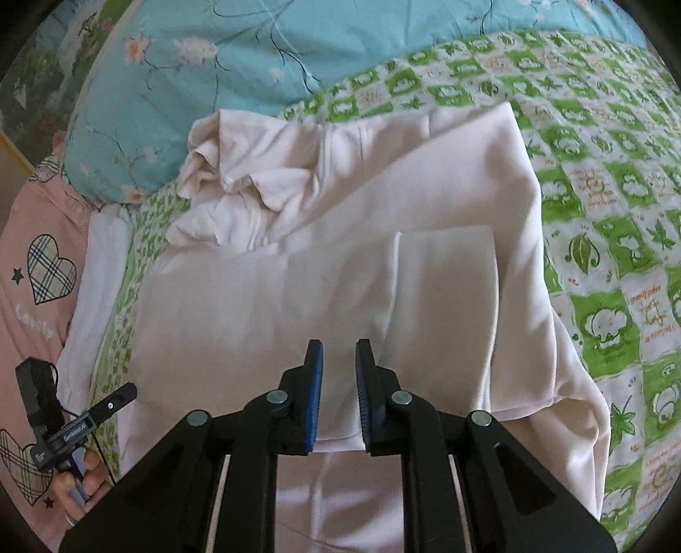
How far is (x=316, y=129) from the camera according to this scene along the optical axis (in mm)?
260

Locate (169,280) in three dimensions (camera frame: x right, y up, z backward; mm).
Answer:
(-230, 1, -308)

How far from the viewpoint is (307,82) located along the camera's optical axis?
30.0 cm

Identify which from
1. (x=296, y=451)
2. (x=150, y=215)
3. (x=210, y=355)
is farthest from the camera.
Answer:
(x=150, y=215)

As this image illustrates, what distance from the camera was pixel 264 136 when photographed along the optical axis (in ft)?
0.968

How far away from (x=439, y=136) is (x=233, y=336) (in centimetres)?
23.1

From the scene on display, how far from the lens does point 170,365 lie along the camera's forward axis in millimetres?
241

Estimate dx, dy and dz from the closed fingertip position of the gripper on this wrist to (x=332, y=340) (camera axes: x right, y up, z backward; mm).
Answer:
(-4, 1, -28)

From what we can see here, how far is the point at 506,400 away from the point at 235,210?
313mm

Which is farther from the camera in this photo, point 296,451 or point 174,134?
point 174,134

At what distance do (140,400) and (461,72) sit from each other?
540 mm

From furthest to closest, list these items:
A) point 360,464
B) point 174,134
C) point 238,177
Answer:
point 174,134 > point 238,177 > point 360,464

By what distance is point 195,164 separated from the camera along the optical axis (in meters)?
0.356

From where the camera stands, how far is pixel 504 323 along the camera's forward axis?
0.101m

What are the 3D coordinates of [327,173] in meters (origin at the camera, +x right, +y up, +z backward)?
(-0.009, 0.104, -0.237)

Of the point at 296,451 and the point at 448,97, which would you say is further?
the point at 448,97

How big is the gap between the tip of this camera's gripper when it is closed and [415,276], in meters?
0.058

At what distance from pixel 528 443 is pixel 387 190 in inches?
7.15

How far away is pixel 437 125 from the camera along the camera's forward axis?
0.167m

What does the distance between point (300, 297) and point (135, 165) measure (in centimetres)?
54.6

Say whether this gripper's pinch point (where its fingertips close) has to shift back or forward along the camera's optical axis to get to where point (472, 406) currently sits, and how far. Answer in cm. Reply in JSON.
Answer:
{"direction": "back", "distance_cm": 3.3}

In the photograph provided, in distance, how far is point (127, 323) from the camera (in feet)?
1.272

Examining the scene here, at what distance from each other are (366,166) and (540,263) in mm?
169

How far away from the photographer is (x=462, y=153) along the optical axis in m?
0.151

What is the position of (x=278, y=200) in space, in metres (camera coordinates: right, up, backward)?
(-0.062, 0.087, -0.265)

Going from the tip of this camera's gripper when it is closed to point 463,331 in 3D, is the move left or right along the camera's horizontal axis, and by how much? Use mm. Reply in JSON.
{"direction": "right", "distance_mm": 59}

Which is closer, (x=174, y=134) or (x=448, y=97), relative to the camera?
(x=448, y=97)
